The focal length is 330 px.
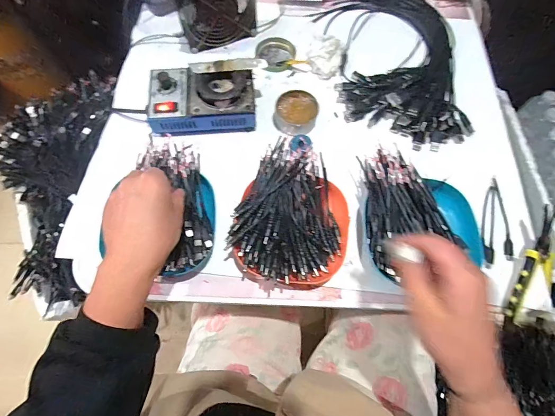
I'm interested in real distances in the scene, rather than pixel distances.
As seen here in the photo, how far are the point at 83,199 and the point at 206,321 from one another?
24.6 cm

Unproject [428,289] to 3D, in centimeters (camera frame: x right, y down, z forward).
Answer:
(12.7, 6.8, 27.3)

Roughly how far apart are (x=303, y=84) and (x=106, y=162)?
1.048 feet

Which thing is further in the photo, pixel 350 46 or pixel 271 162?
pixel 350 46

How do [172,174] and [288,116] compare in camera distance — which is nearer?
[172,174]

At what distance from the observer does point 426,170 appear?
0.444 m

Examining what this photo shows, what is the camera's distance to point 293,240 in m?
0.384

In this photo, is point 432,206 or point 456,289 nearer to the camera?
point 456,289

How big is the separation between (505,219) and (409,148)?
157 mm

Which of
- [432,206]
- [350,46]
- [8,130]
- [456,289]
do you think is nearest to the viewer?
[456,289]

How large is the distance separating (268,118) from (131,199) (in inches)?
10.15

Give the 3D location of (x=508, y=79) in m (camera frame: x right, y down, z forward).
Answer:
(0.652, -0.364, 0.921)

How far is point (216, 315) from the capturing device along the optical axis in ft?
1.575

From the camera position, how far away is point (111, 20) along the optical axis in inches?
25.72

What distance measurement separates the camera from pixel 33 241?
721 mm

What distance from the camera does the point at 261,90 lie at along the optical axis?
51.2 cm

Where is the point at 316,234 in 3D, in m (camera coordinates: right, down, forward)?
(0.049, 0.033, 0.402)

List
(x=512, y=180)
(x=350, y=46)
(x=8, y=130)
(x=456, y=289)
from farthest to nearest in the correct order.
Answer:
1. (x=8, y=130)
2. (x=350, y=46)
3. (x=512, y=180)
4. (x=456, y=289)

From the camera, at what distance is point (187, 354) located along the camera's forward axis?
0.496 m

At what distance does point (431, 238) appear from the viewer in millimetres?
295

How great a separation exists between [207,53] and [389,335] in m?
0.512

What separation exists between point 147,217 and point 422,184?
329 millimetres

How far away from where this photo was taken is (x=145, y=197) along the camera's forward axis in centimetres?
31.3
